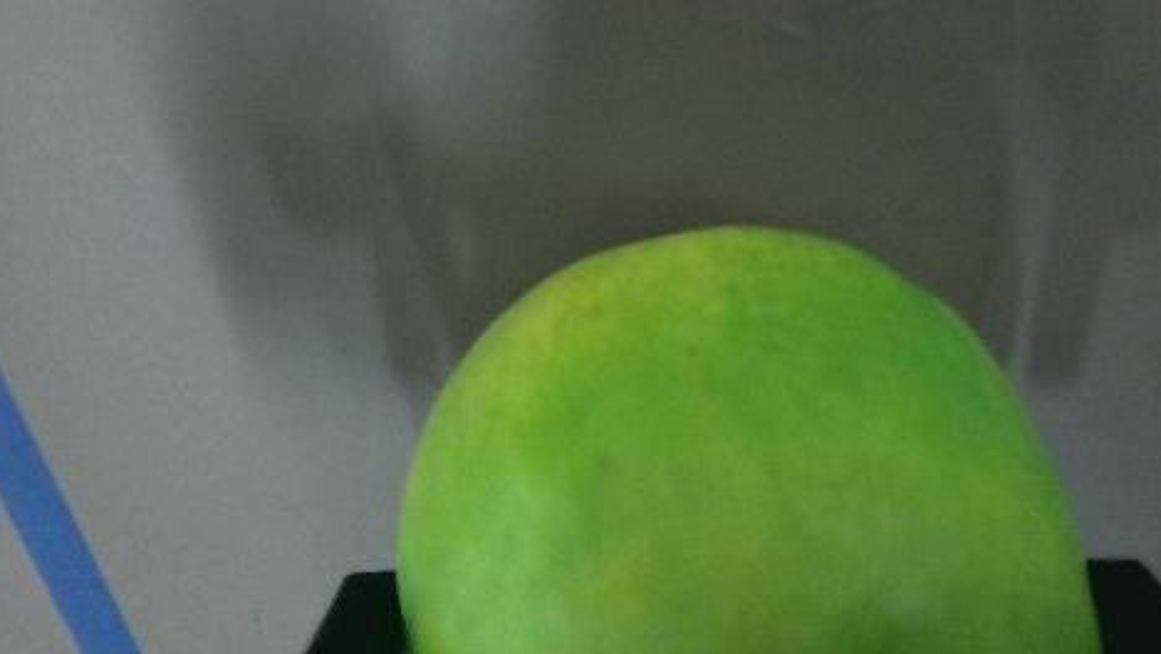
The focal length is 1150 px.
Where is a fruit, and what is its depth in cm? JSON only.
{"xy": [733, 511], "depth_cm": 11.8}
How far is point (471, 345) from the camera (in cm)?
17.0
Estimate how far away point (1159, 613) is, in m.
0.13
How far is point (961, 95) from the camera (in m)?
0.15
